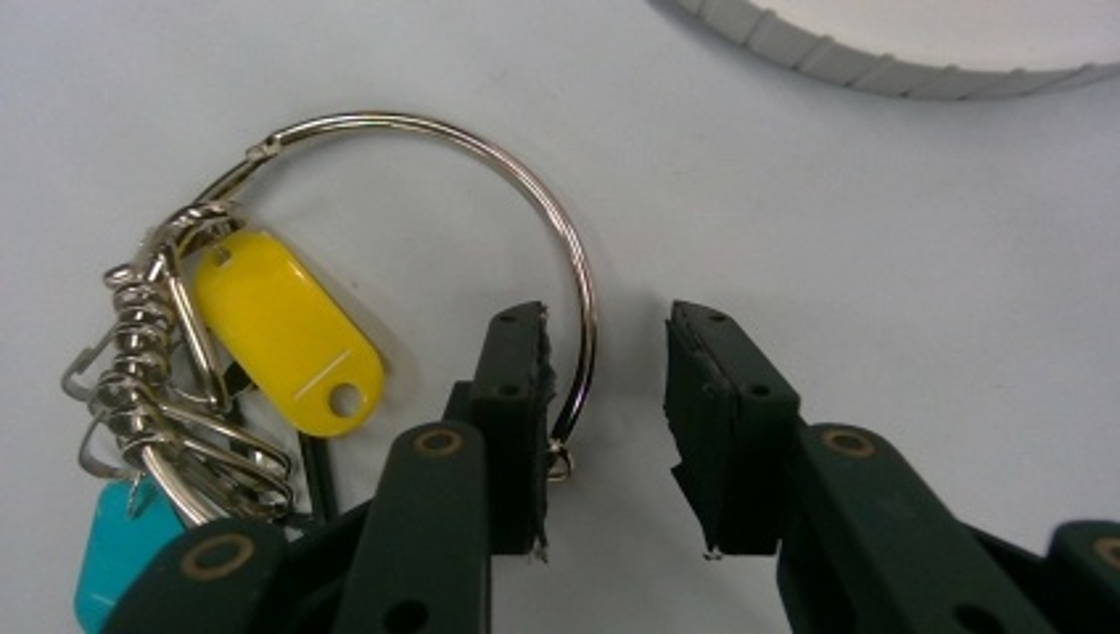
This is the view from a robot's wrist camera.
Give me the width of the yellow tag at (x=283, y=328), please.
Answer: 22 mm.
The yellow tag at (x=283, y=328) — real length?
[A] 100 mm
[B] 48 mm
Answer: B
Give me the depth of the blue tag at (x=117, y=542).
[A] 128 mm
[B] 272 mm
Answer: A
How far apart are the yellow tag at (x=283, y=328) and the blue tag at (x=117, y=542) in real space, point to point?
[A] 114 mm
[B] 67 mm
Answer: B
